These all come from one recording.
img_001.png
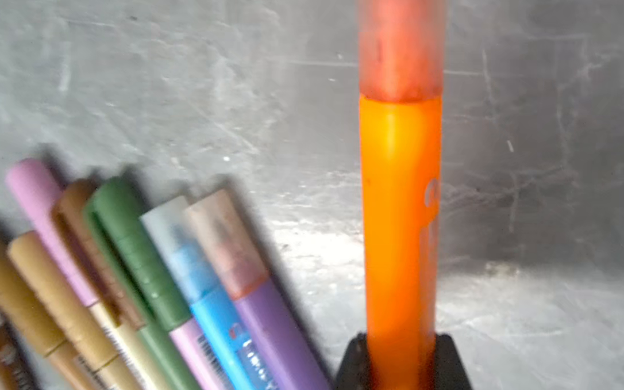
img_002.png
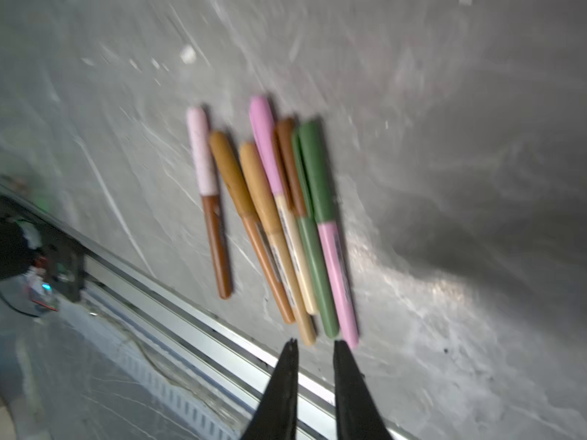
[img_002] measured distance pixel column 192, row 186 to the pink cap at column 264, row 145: 86 mm.
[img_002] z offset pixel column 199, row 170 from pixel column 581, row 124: 91 mm.
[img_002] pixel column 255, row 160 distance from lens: 165 mm.
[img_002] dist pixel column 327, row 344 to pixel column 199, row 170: 151 mm.
